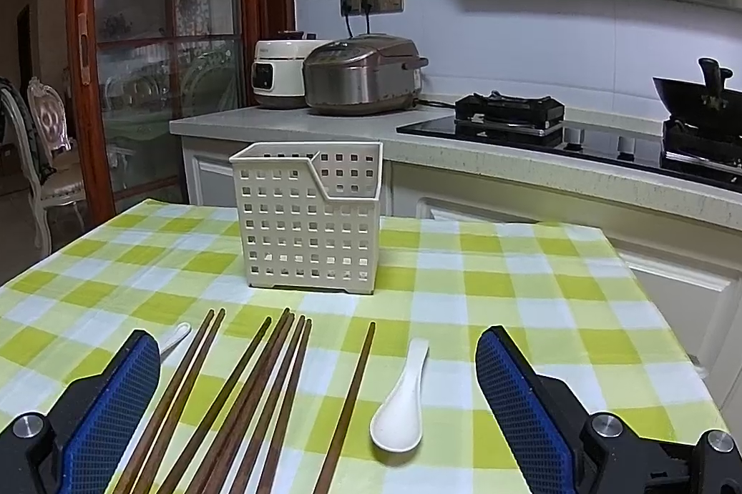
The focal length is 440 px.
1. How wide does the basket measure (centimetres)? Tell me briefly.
Around 14.5 cm across.
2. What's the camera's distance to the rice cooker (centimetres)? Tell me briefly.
The camera is 130.9 cm from the rice cooker.
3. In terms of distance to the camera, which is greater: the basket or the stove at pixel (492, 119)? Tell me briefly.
I think the stove.
